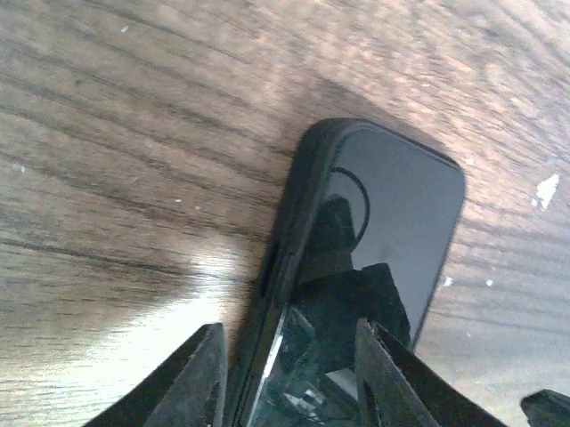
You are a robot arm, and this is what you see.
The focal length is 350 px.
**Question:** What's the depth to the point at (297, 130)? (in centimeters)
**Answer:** Around 11.2 cm.

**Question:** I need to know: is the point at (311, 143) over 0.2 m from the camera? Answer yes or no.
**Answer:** No.

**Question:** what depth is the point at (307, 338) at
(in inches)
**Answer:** Around 4.6 in.

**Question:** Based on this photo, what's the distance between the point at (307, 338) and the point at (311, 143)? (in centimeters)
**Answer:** Around 6.4 cm.

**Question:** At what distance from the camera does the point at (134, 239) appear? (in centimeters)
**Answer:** Around 9.8 cm.

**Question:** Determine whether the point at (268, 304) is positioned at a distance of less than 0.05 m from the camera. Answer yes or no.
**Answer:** No.

